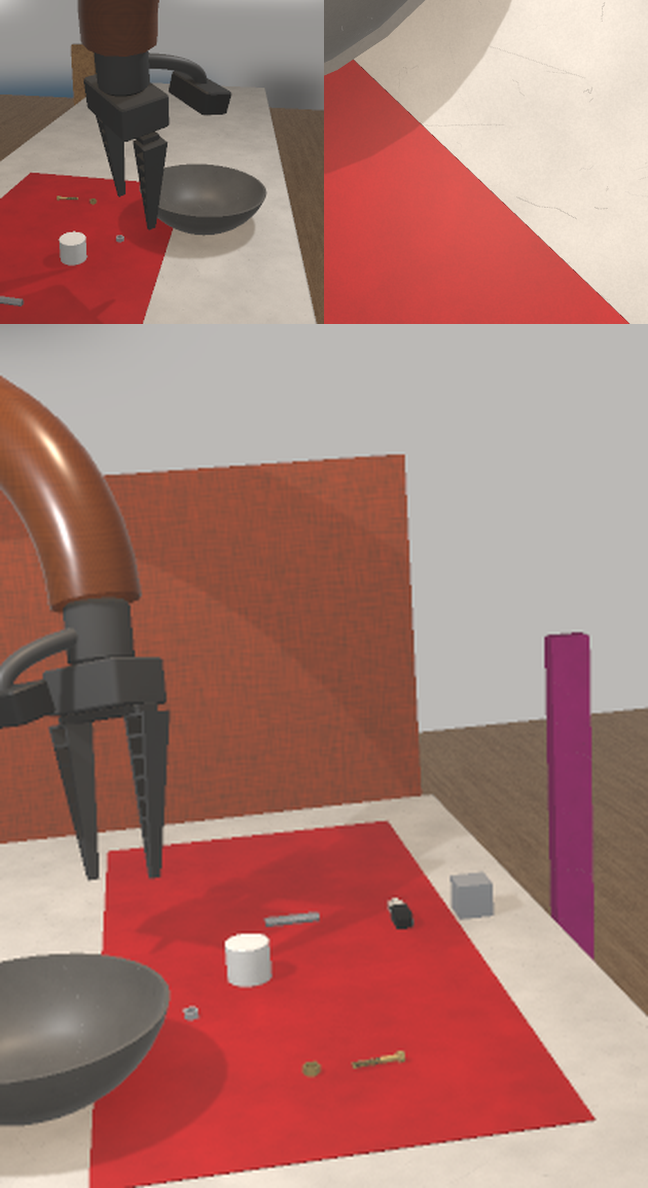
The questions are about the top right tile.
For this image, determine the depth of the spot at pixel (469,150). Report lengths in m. 0.206 metres
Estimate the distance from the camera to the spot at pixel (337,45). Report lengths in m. 0.168 metres
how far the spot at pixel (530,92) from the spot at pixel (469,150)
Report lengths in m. 0.028 metres
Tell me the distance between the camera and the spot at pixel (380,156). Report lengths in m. 0.209 metres
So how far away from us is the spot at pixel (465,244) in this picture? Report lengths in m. 0.208 metres
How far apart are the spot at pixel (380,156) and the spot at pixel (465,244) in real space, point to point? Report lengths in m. 0.042 metres
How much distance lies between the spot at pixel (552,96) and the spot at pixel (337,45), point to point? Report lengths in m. 0.072 metres
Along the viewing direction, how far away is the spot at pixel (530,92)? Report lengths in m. 0.202 metres
